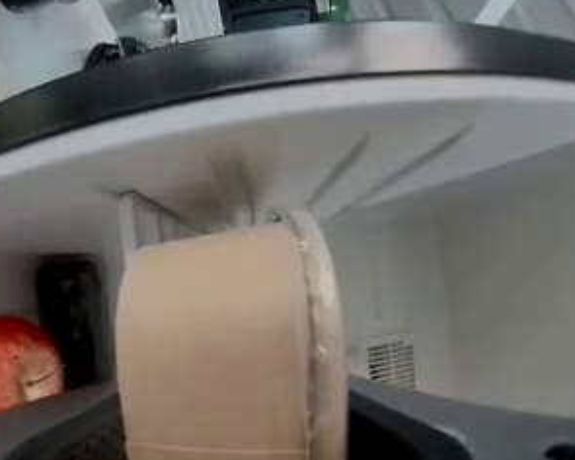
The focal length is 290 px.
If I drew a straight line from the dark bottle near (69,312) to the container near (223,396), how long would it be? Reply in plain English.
The real-world distance between the dark bottle near (69,312) and the container near (223,396) is approximately 22.3 centimeters.
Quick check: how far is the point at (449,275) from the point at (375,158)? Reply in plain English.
Going straight from the point at (449,275) to the point at (375,158) covers 20.2 centimeters.
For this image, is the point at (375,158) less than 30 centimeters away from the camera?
Yep.
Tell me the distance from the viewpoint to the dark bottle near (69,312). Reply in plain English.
The camera sees the dark bottle near (69,312) at a depth of 20.1 centimeters.
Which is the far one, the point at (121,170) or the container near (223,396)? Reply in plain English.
Between the container near (223,396) and the point at (121,170), the one that lies farther from the camera is the point at (121,170).
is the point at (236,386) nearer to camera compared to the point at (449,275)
Yep.
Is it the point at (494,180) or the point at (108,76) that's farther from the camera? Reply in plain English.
Between the point at (494,180) and the point at (108,76), the object deeper in the scene is the point at (494,180).
